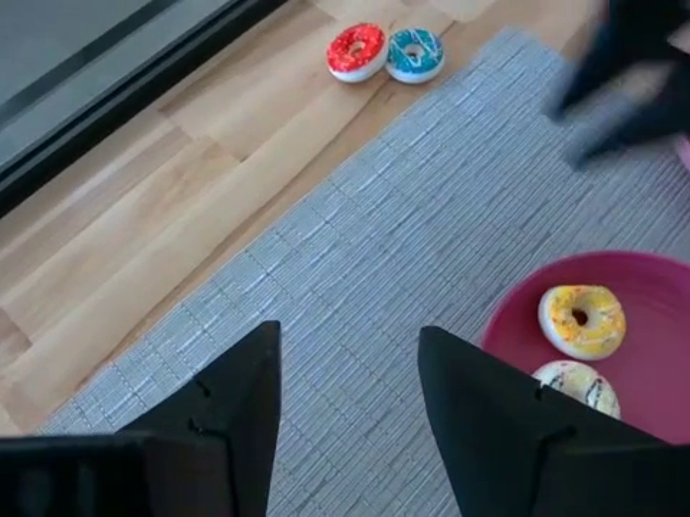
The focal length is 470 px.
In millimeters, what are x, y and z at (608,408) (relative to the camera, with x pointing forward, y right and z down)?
(262, 144, 82)

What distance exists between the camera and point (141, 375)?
0.279 metres

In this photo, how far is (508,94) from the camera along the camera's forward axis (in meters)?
0.380

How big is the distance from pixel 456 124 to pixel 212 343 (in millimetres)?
244

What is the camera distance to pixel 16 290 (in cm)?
29.7

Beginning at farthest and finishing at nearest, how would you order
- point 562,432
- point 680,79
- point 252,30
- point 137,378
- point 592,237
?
point 252,30, point 592,237, point 137,378, point 680,79, point 562,432

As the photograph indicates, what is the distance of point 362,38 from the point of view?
0.364 m

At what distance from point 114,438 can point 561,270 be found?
301 mm

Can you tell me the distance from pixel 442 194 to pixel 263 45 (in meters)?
0.204

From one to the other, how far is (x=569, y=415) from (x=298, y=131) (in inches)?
12.71

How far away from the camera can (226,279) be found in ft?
1.008

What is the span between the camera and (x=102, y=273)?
12.01 inches

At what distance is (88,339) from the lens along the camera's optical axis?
0.286 m

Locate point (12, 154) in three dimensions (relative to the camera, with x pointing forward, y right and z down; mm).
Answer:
(327, -247, -78)

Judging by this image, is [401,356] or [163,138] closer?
[401,356]

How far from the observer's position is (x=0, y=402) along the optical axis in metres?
0.267

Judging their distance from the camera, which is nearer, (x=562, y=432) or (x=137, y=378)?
(x=562, y=432)
